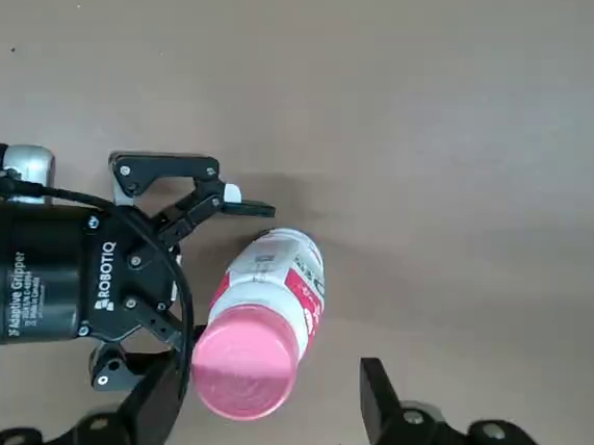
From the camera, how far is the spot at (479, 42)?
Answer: The camera is 32.3 cm from the spot at (479, 42).
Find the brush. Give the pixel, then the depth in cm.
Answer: There isn't a brush in this view.
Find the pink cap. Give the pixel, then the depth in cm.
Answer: (243, 366), 14.5 cm
